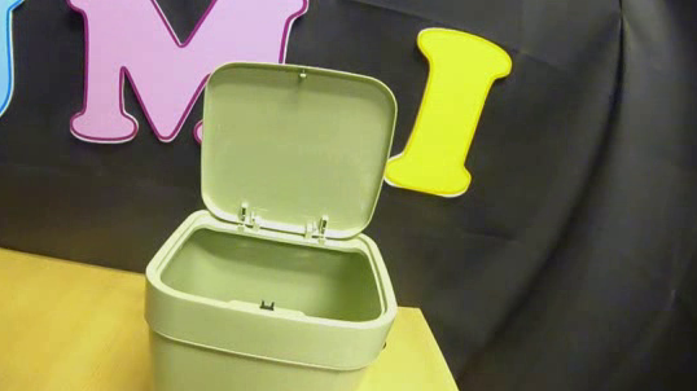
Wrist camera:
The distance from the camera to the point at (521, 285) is 82 centimetres.
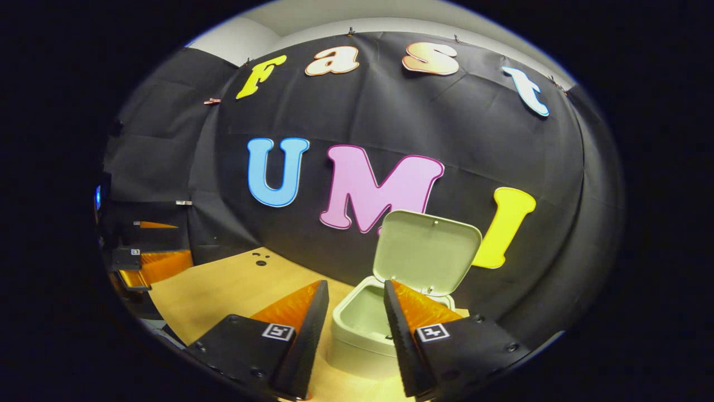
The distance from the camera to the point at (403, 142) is 45 centimetres.
